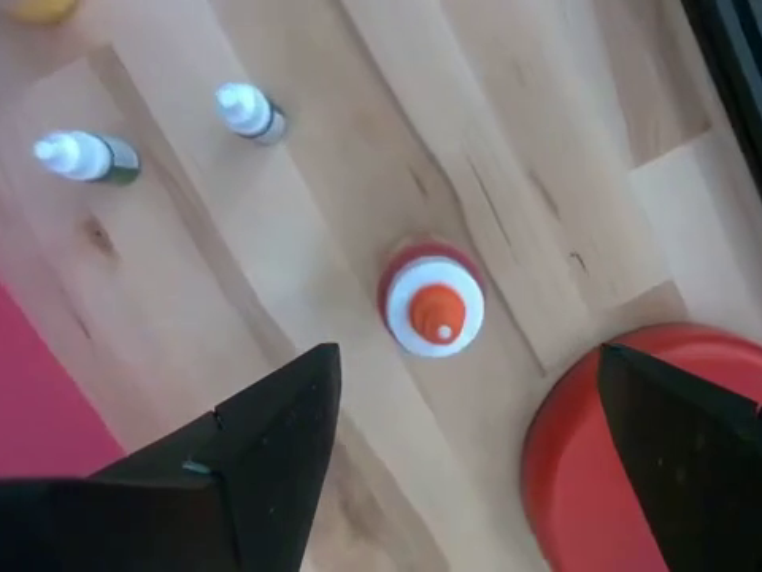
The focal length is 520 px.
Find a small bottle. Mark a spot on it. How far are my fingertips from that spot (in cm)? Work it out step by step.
Where the fingertips would meet: at (483, 373), depth ≈ 10.9 cm
Small bottle: at (88, 158), depth ≈ 18.7 cm
Forward = object depth - fingertip depth = 18.7 - 10.9 = 7.8 cm
Right of the fingertips ≈ -13.7 cm
Down from the fingertips ≈ -6.5 cm
Distance = √(forward² + right² + down²) = √(7.8² + (-13.7)² + (-6.5)²) = 17.1 cm
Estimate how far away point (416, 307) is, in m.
0.14
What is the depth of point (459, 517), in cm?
25.6
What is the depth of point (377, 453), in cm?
24.8
